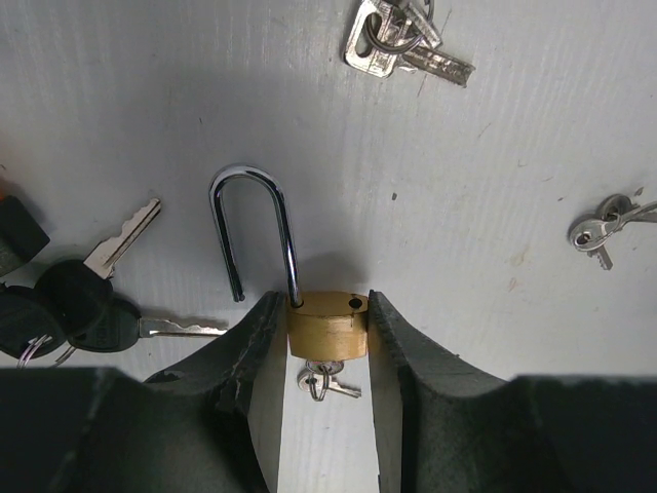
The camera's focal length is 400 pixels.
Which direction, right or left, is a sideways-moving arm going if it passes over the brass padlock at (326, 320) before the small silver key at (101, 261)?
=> Left.
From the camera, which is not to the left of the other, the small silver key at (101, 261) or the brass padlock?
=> The brass padlock.
